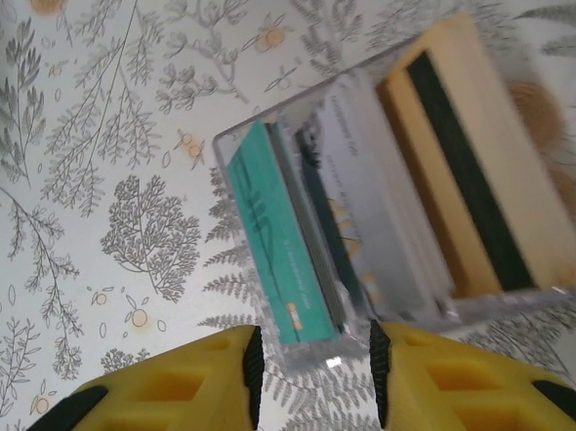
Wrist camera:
Which way must you shift to be aligned with the teal credit card near (x=280, y=253): left or right? Answer in a sentence.

To center on the teal credit card near (x=280, y=253), the arm must translate left.

Along the gripper's forward direction, how far do the fingertips have left to the teal credit card near (x=280, y=253)? Answer in cm. Answer in a sentence.

The remaining forward travel before the fingers are even with the teal credit card near (x=280, y=253) is 5.7 cm.

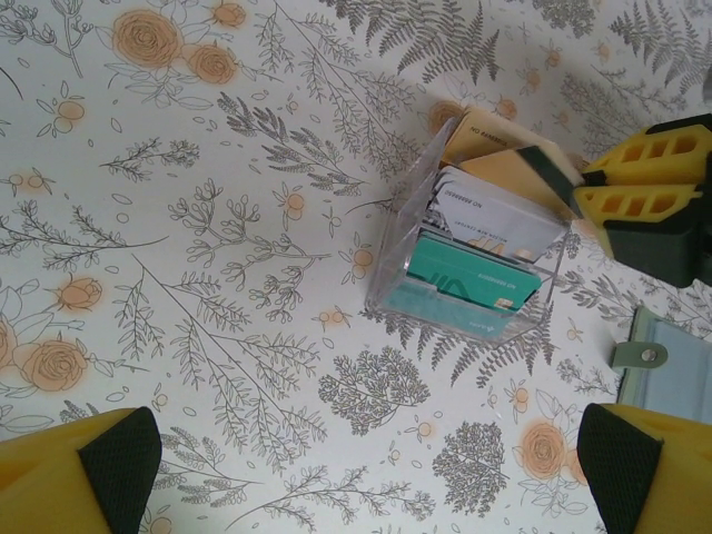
Which way must you shift to be aligned with the teal credit card near (x=465, y=273): left or right? Answer in a sentence.

To center on the teal credit card near (x=465, y=273), the arm must translate right.

Along the gripper's forward direction, how far do the fingertips have left to the teal credit card near (x=465, y=273)? Answer in cm. Answer in a sentence.

The remaining forward travel before the fingers are even with the teal credit card near (x=465, y=273) is 16.7 cm.

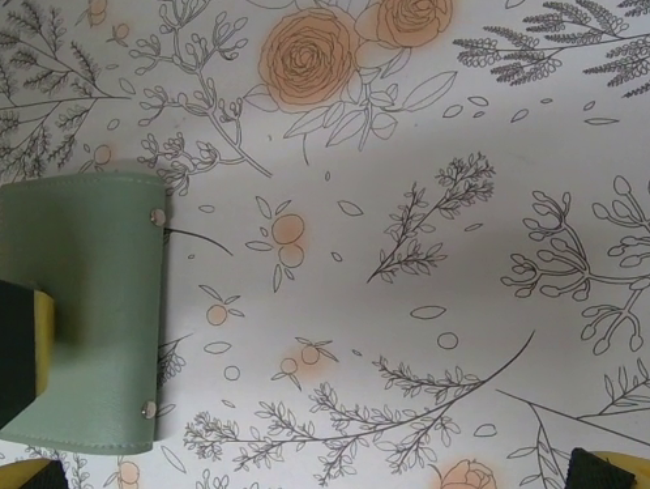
Which way must you shift to be aligned with the card holder near (x=80, y=239): left or right? Answer in a sentence.

To center on the card holder near (x=80, y=239), the arm must translate left.

Along the gripper's forward direction, how far do the fingertips have left to the card holder near (x=80, y=239)? Answer in cm. Answer in a sentence.

The remaining forward travel before the fingers are even with the card holder near (x=80, y=239) is 11.4 cm.

